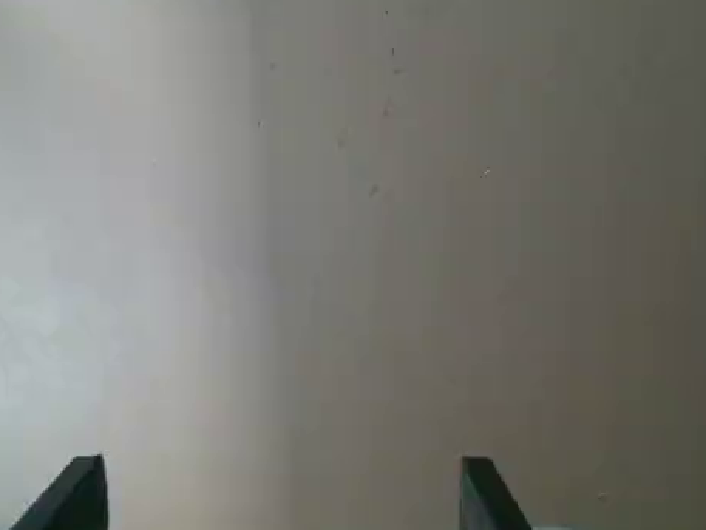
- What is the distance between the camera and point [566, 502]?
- Maybe 0.653 m.
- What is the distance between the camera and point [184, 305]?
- Maybe 0.621 m.
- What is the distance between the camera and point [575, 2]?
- Maybe 0.564 m.
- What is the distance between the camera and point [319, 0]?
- Maybe 0.566 m.
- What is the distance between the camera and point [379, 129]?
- Maybe 0.587 m.
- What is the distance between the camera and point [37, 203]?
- Maybe 0.603 m.
